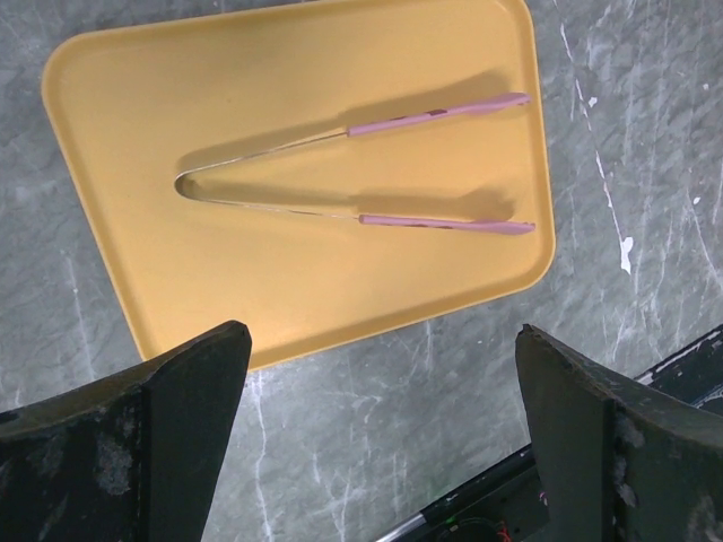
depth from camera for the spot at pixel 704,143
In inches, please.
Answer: 15.6 inches or so.
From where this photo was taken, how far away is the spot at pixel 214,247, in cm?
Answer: Looks like 33.0 centimeters.
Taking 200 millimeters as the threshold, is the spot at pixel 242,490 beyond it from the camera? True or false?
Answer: True.
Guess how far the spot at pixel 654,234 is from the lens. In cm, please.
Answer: 40.6 centimeters or so.
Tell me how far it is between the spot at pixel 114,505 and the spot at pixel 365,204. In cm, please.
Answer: roughly 27.9 centimeters
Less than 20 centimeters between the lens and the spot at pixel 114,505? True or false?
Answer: True.
